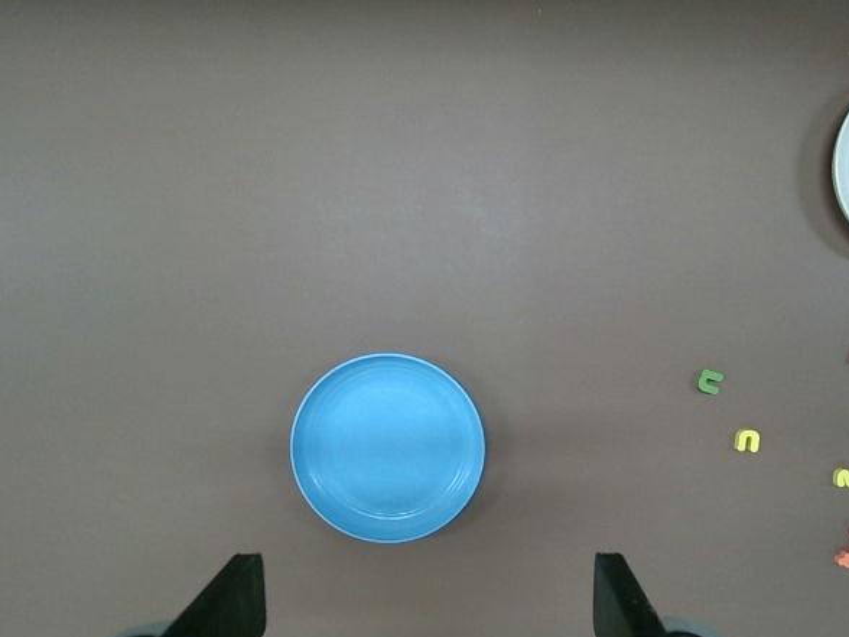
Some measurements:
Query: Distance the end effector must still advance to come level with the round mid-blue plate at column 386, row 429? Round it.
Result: 42 centimeters
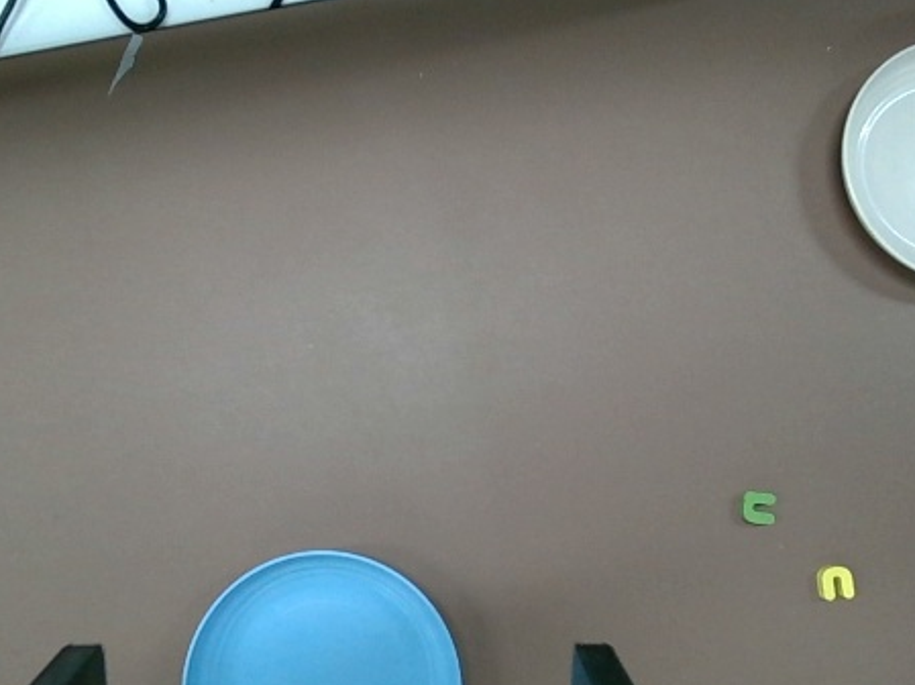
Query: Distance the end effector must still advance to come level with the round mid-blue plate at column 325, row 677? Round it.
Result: 39 centimeters
